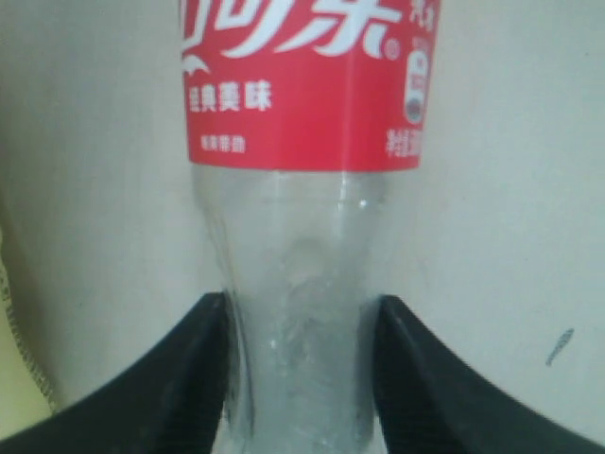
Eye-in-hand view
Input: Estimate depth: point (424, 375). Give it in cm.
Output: around 8.1 centimetres
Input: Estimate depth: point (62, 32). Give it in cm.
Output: around 16.1 centimetres
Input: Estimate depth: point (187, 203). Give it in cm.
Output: around 16.0 centimetres
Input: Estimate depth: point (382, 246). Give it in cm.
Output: around 14.9 centimetres
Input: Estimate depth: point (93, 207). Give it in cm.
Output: around 16.8 centimetres
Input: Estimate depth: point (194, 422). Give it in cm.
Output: around 8.6 centimetres
